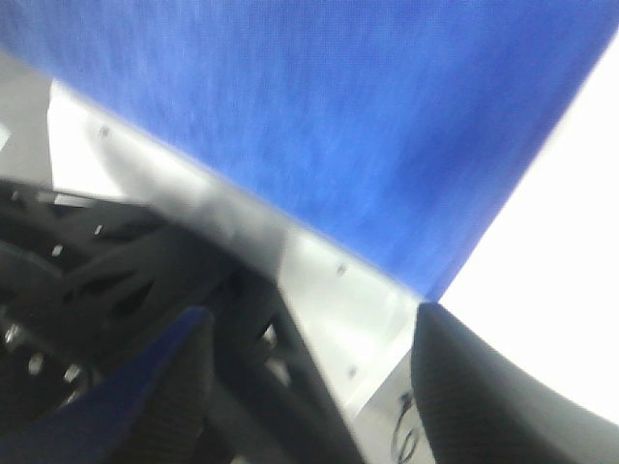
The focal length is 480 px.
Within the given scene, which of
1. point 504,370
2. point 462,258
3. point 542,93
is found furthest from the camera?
point 462,258

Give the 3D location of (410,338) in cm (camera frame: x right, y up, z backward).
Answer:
(4.8, -5.8, -22.9)

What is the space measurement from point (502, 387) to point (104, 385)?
2.60 inches

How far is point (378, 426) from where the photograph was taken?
29.3 centimetres

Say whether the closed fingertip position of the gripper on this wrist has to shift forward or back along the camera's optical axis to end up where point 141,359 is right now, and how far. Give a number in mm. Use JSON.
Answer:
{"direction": "back", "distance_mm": 30}

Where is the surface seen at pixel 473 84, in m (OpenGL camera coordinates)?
(0.048, 0.038, -0.143)

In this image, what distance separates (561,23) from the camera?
12.5 cm

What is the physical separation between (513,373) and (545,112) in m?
0.084

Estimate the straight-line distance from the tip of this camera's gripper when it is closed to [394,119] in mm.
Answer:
81

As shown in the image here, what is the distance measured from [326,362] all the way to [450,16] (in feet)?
0.648

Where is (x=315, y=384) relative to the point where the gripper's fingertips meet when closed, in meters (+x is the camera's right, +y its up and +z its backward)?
(0.002, -0.035, -0.069)

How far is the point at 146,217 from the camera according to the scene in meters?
0.244

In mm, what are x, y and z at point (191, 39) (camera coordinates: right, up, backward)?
(-43, 65, -178)

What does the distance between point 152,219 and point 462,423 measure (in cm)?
19.2

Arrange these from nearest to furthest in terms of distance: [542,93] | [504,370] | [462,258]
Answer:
[504,370] < [542,93] < [462,258]

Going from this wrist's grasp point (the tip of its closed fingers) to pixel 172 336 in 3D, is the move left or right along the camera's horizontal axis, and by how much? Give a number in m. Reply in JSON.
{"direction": "left", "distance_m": 0.028}

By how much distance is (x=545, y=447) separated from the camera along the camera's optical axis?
0.207ft

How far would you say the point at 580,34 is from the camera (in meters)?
0.124

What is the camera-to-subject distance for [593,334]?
18.1cm

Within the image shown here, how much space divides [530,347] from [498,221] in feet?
0.208

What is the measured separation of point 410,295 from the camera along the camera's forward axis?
210 millimetres

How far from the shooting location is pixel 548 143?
14.6cm

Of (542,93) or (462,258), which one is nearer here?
(542,93)

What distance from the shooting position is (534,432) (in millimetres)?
67

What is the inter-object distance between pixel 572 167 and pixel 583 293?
5.2cm

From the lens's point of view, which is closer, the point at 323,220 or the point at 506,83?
the point at 506,83
